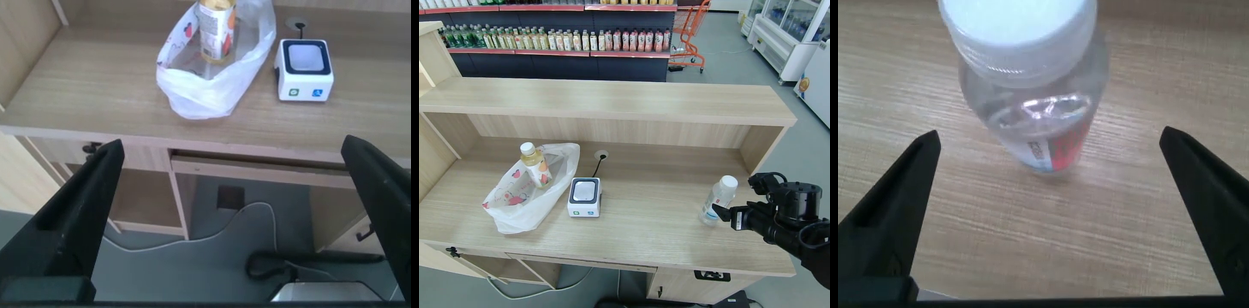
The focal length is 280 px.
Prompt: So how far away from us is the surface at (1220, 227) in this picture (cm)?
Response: about 8.8 cm

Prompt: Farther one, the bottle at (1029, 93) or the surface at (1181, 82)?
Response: the surface at (1181, 82)

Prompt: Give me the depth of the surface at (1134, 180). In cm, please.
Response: about 24.8 cm

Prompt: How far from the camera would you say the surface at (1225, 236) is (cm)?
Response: about 8.5 cm

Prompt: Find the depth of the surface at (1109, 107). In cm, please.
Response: about 26.3 cm

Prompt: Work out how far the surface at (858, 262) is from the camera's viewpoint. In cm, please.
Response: about 6.3 cm

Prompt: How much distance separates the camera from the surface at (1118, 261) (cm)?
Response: about 23.6 cm

